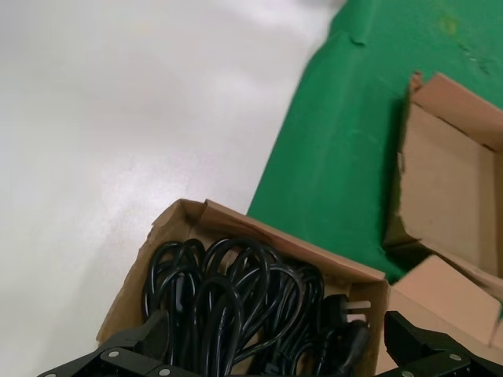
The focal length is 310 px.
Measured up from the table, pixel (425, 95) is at 0.9 inches.
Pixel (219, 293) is 1.6 inches above the table.
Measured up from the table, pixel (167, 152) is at 0.0 inches.
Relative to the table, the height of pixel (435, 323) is 1.4 inches.
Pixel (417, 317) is 1.7 inches above the table.
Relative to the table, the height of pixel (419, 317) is 1.6 inches.
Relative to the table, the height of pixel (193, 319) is 1.5 inches.
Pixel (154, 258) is 1.1 inches above the table.
